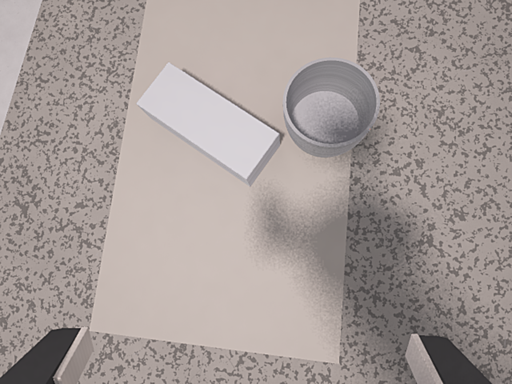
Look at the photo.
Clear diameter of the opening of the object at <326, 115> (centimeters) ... 7.4 cm
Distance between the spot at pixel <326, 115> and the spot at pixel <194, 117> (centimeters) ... 12.5 cm
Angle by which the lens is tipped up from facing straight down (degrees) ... 11 deg
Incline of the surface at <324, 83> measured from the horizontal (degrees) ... 80 deg
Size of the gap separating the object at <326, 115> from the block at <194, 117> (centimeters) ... 0.9 cm
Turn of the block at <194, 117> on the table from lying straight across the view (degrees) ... 36 deg
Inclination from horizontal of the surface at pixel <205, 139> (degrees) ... 0 deg
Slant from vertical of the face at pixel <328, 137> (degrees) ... 90 deg
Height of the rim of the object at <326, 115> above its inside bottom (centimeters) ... 4.7 cm
